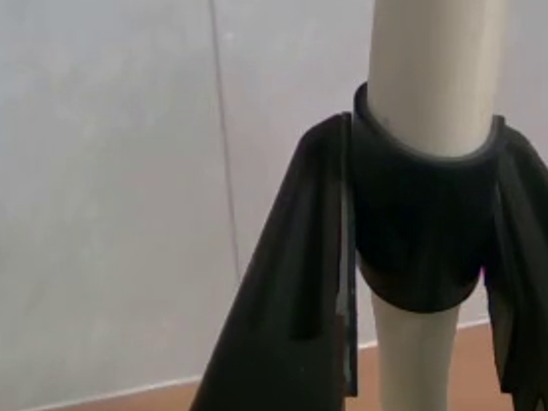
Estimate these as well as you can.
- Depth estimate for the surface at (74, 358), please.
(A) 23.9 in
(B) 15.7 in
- A
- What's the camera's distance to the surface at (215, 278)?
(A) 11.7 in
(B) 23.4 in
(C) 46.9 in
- B
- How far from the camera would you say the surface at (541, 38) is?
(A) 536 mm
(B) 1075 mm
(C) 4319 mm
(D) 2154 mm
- A
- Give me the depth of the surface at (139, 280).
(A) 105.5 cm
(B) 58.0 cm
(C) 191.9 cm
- B
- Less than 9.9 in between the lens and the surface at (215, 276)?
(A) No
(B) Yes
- A
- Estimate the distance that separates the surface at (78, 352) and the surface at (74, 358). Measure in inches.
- 0.3 in
